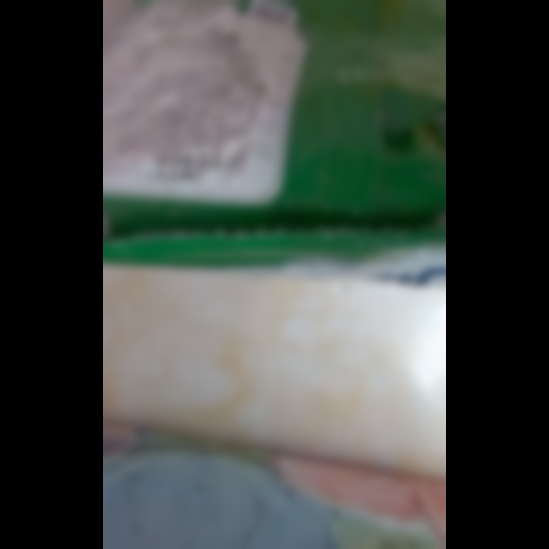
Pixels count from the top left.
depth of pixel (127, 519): 14.7 cm.
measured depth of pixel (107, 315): 19.3 cm.
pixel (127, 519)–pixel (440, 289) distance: 14.4 cm.
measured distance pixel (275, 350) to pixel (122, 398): 7.3 cm.
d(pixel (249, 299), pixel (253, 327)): 1.4 cm.
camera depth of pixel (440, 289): 19.3 cm.
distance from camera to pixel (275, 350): 20.1 cm.
